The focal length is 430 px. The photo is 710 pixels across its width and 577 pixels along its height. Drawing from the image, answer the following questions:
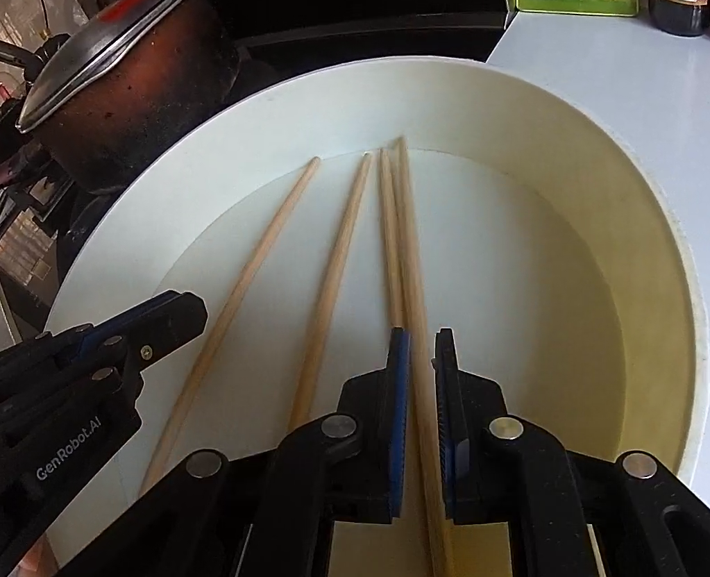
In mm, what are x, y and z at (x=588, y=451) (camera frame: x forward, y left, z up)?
(126, -79, -60)

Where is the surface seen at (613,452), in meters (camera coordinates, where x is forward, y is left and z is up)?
(0.121, -0.087, -0.060)

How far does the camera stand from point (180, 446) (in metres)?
0.190

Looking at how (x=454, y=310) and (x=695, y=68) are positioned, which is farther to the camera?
(x=695, y=68)

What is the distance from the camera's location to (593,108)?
0.240 m

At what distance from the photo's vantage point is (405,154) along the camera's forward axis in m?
0.229

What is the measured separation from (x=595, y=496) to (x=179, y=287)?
0.245 m

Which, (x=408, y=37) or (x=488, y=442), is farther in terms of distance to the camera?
(x=408, y=37)

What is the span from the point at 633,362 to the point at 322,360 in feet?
0.416

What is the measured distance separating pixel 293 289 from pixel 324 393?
59 mm

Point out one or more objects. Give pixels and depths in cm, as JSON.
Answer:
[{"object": "white basin", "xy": [647, 218], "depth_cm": 10.9}]

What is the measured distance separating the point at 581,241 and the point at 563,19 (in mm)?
292

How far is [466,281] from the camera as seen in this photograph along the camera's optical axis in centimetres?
18.1

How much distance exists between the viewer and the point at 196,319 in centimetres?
17.1

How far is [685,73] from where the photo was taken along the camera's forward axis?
8.84 inches

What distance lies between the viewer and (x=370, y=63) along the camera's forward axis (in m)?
0.201

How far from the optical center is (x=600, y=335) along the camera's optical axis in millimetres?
145

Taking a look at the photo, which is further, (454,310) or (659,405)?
(454,310)
